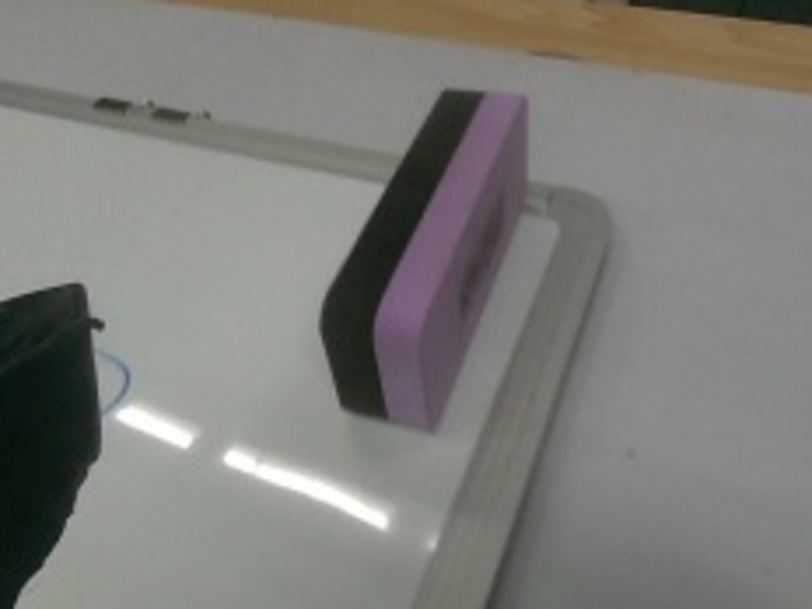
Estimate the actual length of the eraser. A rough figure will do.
11 cm
